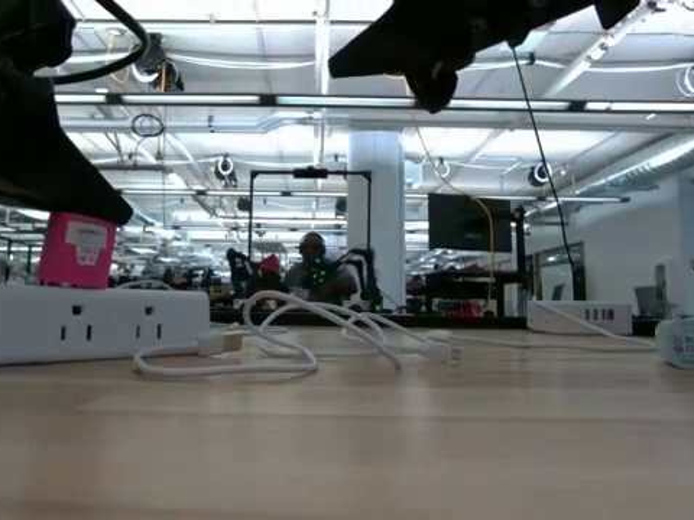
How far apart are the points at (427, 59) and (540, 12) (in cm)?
8.1
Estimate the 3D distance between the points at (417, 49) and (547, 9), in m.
0.097
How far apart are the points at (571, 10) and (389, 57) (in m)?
0.137
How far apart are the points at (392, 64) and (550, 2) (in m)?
0.112
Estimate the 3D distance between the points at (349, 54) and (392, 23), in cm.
3.6
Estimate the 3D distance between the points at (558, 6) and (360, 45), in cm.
13.9
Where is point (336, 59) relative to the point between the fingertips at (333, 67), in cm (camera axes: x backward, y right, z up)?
0.5, 0.2, 0.3
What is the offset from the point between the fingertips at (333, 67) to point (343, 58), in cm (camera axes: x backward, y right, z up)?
0.8, 0.7, 0.3
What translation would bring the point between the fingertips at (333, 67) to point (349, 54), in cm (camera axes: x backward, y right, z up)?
0.9, 1.1, 0.6
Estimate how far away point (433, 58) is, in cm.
33.0
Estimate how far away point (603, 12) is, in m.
0.349
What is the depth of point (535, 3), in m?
0.315
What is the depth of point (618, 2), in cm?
33.2
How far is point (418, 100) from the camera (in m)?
0.430
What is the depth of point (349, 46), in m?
0.342
